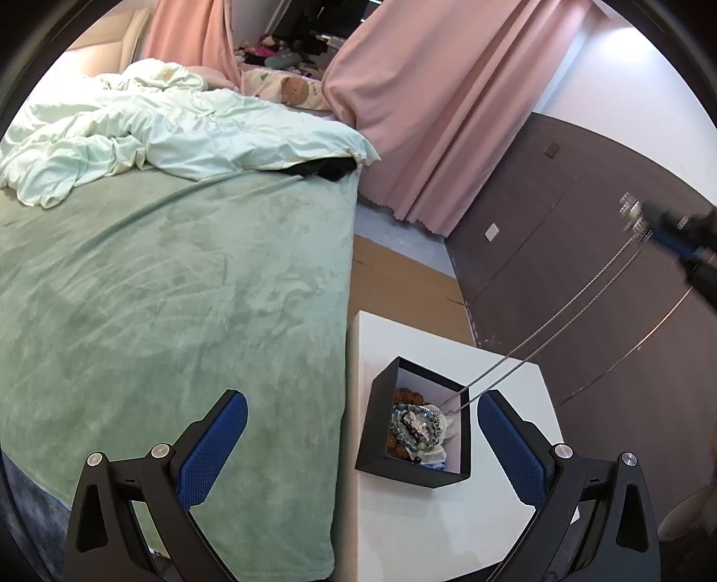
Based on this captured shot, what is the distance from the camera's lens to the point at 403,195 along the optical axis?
1588mm

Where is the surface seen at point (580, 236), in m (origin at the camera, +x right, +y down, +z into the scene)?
(0.851, -0.290, 0.793)

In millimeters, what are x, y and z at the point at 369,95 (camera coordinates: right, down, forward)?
(42, -1143, 1130)

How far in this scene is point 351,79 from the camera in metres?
1.05

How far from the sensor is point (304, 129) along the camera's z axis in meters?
0.66

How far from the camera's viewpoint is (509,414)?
0.09m

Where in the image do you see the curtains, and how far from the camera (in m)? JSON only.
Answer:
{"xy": [426, 112], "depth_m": 1.181}

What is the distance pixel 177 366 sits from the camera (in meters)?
0.23

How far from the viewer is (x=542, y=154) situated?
1.06 meters

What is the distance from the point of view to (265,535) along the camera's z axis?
164mm

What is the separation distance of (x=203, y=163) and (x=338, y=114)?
1.08 metres

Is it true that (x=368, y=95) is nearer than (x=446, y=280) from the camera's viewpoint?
Yes

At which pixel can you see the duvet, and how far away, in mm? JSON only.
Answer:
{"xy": [179, 134], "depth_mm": 406}

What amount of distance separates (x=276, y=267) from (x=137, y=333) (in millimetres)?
218

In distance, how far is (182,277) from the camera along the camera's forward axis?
0.29m

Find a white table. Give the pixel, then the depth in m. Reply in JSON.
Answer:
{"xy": [403, 528], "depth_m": 0.212}

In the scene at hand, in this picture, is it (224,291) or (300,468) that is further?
(224,291)

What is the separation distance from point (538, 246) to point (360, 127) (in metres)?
1.11

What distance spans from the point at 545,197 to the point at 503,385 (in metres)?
1.09

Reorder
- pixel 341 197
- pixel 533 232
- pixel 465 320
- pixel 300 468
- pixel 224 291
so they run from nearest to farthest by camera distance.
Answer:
pixel 300 468
pixel 224 291
pixel 341 197
pixel 533 232
pixel 465 320

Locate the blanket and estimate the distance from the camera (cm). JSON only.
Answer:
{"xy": [179, 291], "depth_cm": 28.0}

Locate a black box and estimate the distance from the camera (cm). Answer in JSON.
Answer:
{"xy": [386, 430], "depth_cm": 23.5}
